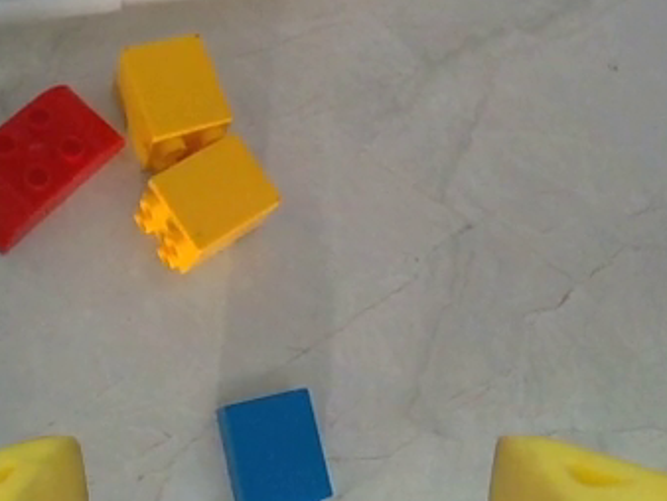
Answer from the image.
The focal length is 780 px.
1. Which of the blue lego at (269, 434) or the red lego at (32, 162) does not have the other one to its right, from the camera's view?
The blue lego.
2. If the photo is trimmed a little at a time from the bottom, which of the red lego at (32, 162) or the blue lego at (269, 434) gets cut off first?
The blue lego.
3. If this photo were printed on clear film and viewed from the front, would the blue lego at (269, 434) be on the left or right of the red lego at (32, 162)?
Right.
